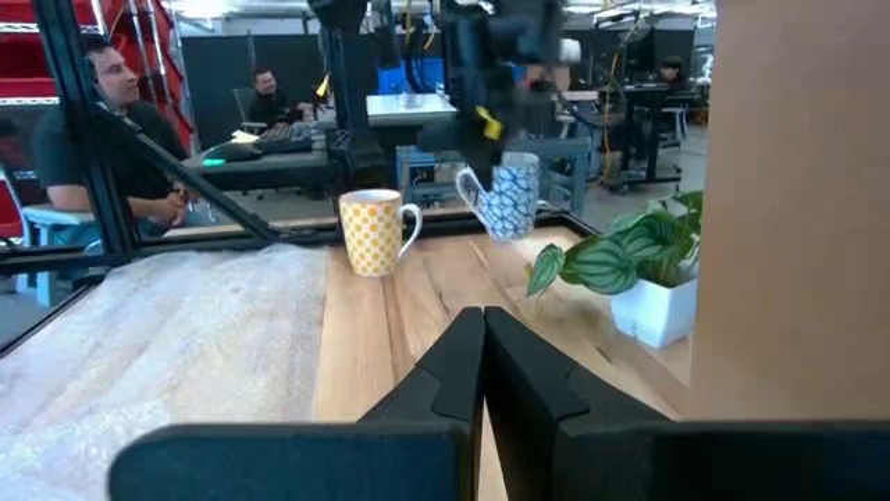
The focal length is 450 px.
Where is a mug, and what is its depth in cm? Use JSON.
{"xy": [371, 209], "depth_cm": 56.9}
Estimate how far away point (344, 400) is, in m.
0.343
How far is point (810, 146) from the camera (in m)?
0.168
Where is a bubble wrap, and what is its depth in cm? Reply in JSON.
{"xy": [184, 347], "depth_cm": 41.9}
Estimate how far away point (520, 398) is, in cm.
7.3
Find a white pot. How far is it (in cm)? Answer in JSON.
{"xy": [654, 311], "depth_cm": 41.5}
